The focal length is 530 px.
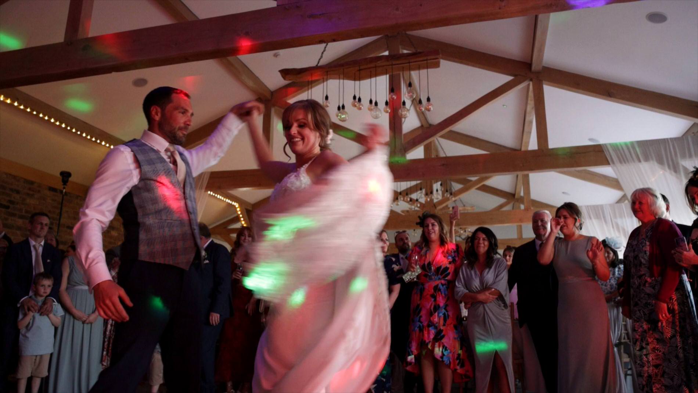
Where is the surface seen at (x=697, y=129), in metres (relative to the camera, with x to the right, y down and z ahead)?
(4.52, -0.87, 6.93)

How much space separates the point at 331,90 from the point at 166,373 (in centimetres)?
770

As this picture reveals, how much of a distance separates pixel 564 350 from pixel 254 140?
8.85 feet

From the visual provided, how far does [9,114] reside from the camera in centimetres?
672

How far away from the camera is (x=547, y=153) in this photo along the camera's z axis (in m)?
6.95

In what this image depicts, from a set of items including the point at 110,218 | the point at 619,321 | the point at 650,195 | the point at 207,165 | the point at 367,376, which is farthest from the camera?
the point at 619,321

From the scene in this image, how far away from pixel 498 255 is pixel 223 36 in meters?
2.81

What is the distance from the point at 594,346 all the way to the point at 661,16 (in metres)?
3.24

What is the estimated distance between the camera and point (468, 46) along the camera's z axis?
7441 millimetres

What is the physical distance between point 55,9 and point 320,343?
557 cm

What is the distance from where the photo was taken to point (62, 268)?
459 centimetres

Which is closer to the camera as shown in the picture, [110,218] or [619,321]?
[110,218]

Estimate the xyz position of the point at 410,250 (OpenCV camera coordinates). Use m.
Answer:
(0.50, 0.44, 4.35)

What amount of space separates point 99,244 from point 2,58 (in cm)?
412

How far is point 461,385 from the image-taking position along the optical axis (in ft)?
13.2

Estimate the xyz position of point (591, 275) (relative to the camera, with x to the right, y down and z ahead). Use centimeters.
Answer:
(163, 53, 360)

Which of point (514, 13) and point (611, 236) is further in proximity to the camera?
point (611, 236)

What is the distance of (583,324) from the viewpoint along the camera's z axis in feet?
11.6

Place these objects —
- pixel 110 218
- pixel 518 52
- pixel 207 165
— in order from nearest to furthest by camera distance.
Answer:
pixel 110 218 → pixel 207 165 → pixel 518 52

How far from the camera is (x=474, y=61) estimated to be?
7379 mm

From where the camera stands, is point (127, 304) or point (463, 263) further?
point (463, 263)

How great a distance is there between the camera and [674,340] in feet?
9.72

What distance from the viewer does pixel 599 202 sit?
12.2 meters
